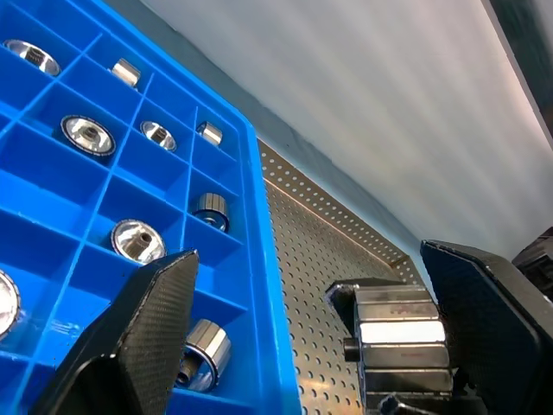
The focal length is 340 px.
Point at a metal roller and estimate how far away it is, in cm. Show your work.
Pixel: (210, 209)
Endpoints: (198, 200), (228, 217)
Apparent span = sqrt((228 - 198)**2 + (217 - 200)**2) = 34 px
True span ~ 2.6 cm
Distance from the camera = focal length * true span / apparent span = 340 * 2.6 / 34 = 26.0 cm
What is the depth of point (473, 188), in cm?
88.5
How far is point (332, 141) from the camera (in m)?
0.753
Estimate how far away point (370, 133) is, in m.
0.748
